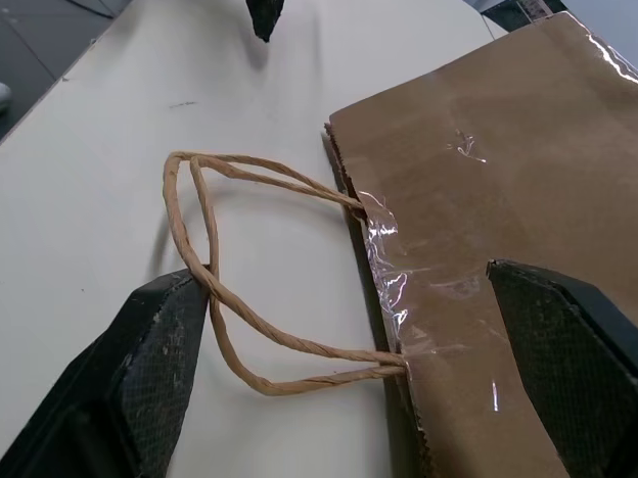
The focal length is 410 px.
Q: How much distance separates the camera from the bag at x=499, y=178? Measure in centimeters. Leave out the unit.
A: 17.0
Q: What's the spatial distance between the bag at x=499, y=178 and the spot at pixel x=18, y=389? Measure in centimeters. Leave out the unit.
A: 17.8
Q: please estimate depth for the spot at pixel x=18, y=389
Measure in centimeters. Leave out the unit.
A: 9.6
Q: Distance, the spot at pixel x=316, y=373 to the spot at pixel x=95, y=178? Measure in centimeters. Leave out the unit.
A: 10.6
Q: What's the straight distance from the spot at pixel x=253, y=211 over to the spot at pixel x=317, y=25? Measure in centimeters. Leave out the unit.
A: 20.8
Q: Need depth of the spot at pixel x=253, y=211 from the camera. Measure in centimeters. Leave out the unit.
A: 16.9
Q: For this image, is the camera closer to the spot at pixel x=316, y=373 or not, when compared with the spot at pixel x=608, y=122? (Y/N)
A: Y
